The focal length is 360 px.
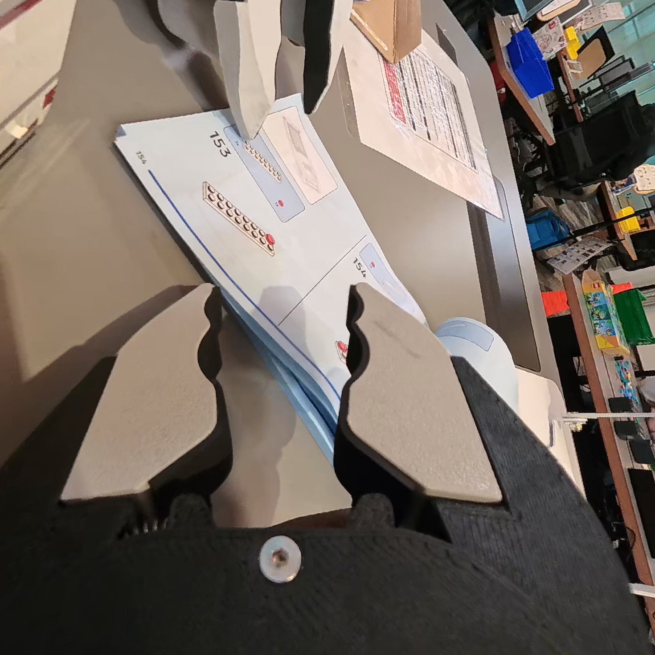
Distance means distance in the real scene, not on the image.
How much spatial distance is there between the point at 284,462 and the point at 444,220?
0.275 metres

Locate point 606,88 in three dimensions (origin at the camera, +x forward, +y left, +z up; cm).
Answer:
(363.2, -261.1, 228.0)

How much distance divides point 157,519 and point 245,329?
10.1 centimetres

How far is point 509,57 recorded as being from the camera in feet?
6.266

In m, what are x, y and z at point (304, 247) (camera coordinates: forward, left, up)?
(0.192, 0.014, 0.044)

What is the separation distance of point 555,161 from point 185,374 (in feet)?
14.090

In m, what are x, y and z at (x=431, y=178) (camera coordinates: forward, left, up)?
(0.344, -0.094, 0.141)

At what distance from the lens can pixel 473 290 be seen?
0.354 metres

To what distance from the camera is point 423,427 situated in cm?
7.7

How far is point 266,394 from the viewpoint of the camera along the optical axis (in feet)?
0.524

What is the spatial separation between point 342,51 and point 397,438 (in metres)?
0.317

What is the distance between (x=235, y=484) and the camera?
141 millimetres

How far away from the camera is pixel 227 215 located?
0.523 ft

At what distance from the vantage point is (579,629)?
5.3 centimetres

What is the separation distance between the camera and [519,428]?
0.260ft

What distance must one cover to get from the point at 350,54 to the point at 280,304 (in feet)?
0.799

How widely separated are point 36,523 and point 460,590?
0.064m

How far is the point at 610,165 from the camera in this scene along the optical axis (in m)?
3.183
